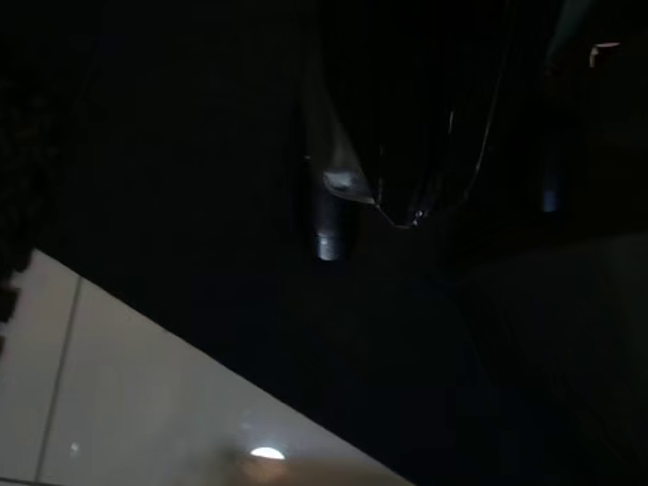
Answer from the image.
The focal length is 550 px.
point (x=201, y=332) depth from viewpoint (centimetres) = 60.4
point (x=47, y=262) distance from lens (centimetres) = 59.8
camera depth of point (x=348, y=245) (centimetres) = 62.3
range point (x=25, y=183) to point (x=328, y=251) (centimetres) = 32.2
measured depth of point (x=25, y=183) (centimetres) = 58.8
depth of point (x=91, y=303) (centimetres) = 59.9
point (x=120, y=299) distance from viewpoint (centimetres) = 60.0
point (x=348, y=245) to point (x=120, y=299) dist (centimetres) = 25.6
